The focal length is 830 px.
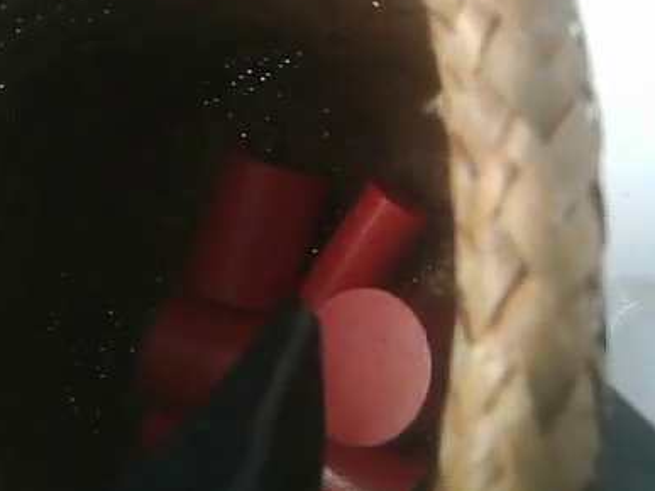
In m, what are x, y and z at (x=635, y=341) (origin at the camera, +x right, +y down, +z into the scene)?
(0.131, 0.041, 0.351)

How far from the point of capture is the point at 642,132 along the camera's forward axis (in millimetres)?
371

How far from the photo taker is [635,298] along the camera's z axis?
1.164ft

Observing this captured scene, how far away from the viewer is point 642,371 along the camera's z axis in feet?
1.139

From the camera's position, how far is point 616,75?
38.1 centimetres

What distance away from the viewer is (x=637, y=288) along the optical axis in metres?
0.355

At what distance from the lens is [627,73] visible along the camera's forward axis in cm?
37.9

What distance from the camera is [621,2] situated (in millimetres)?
389

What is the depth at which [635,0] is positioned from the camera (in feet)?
1.269

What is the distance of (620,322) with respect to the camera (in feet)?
1.164
